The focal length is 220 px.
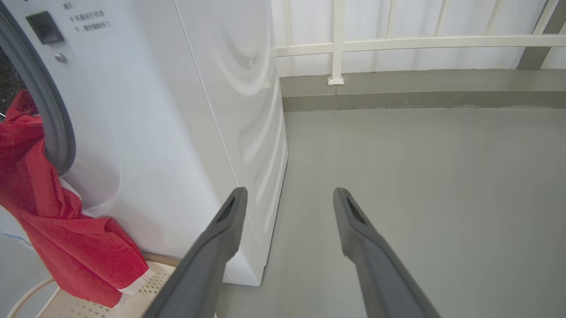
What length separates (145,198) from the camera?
264 mm

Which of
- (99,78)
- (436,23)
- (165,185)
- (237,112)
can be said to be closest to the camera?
(99,78)

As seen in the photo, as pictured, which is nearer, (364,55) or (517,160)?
(517,160)

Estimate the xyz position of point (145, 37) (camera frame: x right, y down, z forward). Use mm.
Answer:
(-90, -82, 141)

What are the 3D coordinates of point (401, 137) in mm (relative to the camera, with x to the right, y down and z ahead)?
(415, -75, 732)

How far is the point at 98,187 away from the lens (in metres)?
0.297

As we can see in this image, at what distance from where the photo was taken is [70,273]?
305 mm

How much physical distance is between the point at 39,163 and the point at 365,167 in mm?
679

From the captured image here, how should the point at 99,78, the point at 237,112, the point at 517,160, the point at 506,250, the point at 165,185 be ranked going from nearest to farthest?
the point at 99,78, the point at 165,185, the point at 237,112, the point at 506,250, the point at 517,160

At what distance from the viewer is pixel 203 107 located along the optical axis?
8.32 inches

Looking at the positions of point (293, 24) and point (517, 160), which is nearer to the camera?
point (517, 160)

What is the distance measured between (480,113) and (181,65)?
1.024 metres

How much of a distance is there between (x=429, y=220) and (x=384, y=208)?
0.097m

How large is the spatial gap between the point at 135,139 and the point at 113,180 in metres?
0.112

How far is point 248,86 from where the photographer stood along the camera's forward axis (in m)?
0.333

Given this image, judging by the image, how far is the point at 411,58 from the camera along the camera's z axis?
943mm

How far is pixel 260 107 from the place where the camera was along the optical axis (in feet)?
1.304

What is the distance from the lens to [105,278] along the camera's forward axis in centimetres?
31.9

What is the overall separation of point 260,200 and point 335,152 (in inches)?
15.46

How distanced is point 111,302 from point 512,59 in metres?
1.572

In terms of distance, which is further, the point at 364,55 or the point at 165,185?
the point at 364,55

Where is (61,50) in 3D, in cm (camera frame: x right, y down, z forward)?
(-18.3, -9.1, 17.1)

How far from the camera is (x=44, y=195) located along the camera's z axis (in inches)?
10.46
